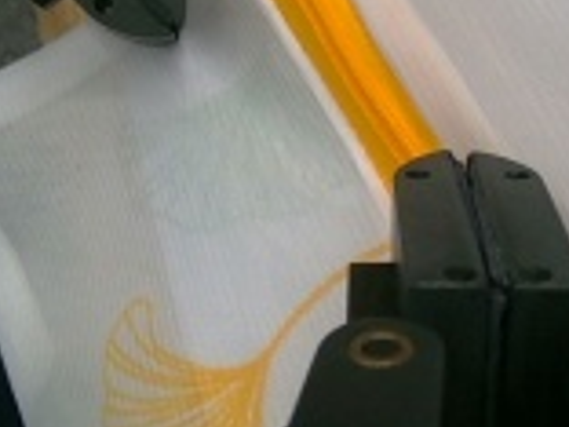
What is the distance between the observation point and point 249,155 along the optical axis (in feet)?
0.44

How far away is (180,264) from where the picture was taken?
0.427ft

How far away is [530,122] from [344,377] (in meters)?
0.07

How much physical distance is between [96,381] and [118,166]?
3.7 centimetres

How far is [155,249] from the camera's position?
0.436ft

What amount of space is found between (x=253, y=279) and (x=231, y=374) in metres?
0.01

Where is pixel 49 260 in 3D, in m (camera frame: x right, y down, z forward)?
(-0.039, 0.008, 0.140)

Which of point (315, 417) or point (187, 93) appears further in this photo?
point (187, 93)

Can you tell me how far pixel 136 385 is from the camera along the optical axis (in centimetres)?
12.4

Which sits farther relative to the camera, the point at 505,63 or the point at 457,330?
the point at 505,63

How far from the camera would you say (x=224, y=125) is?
13.7 cm

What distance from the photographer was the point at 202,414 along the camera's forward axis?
0.12 meters

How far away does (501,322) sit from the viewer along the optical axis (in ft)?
0.24

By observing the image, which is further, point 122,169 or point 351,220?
point 122,169

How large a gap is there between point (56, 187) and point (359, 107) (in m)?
0.06

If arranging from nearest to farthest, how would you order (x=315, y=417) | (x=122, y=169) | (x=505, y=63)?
(x=315, y=417), (x=505, y=63), (x=122, y=169)

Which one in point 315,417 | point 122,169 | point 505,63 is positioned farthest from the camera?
point 122,169

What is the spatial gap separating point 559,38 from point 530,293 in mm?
62

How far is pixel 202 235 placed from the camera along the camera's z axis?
13.1cm

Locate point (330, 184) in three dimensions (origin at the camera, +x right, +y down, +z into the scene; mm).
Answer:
(7, -5, 124)

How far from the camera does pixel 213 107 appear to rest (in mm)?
139

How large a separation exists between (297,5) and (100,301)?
0.06m

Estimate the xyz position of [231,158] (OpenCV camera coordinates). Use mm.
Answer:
(-8, -9, 134)
